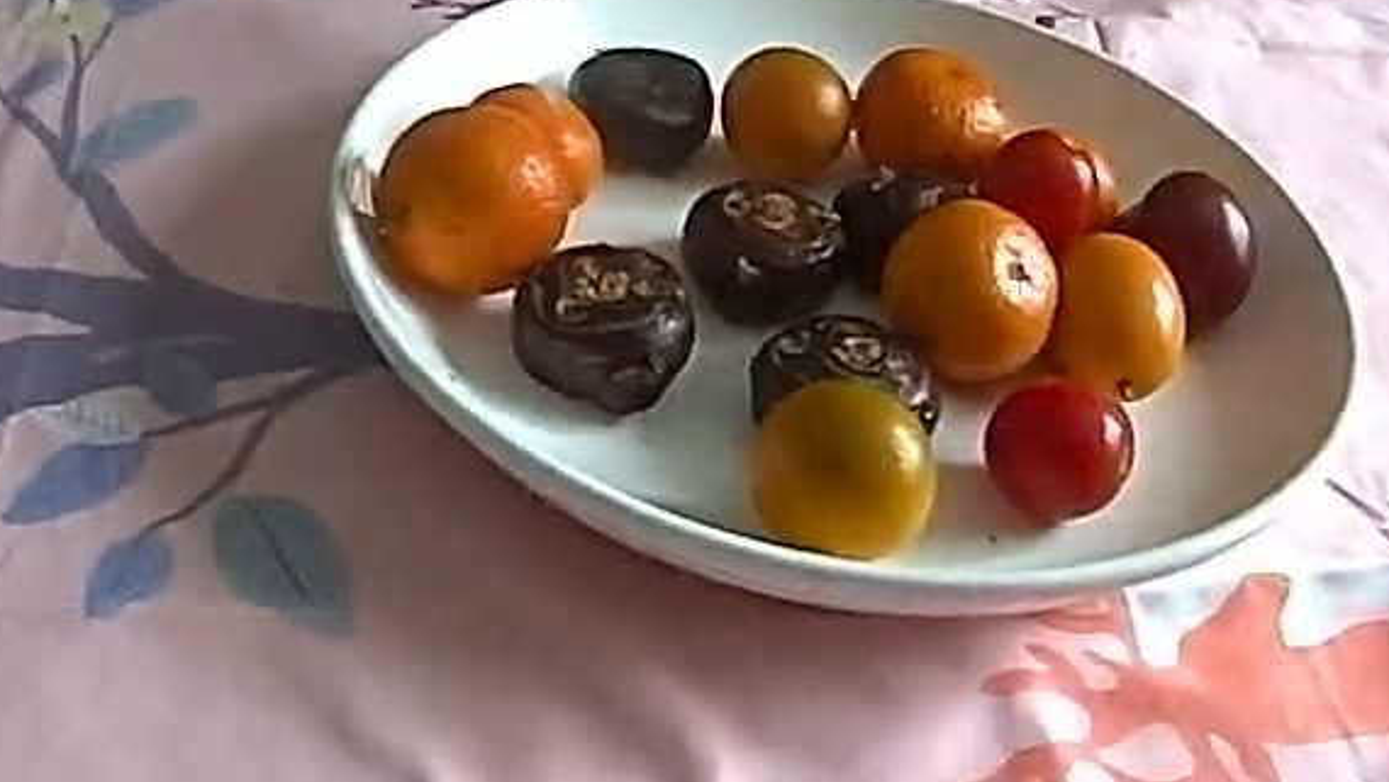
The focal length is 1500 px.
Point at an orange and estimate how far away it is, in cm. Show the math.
Pixel: (971, 283)
Edge pixels: (913, 222), (1035, 355)
Size in the image = √((1035 − 913)² + (355 − 222)²) = 180 px
Physical size ≈ 4.0 cm
Distance = focal length × physical size ÷ size in the image = 1500 × 4.0 ÷ 180 = 33.3 cm
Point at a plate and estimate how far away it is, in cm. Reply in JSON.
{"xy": [1253, 415], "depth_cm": 32.2}
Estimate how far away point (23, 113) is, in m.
0.437
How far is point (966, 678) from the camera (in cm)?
28.3
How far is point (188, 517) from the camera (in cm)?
31.4
